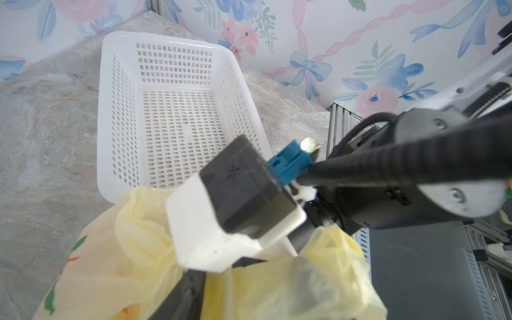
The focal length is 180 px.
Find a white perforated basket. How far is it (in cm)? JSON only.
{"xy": [176, 107], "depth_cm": 44.2}
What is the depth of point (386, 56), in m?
0.516
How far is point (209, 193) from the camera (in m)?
0.067
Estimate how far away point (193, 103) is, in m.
0.463
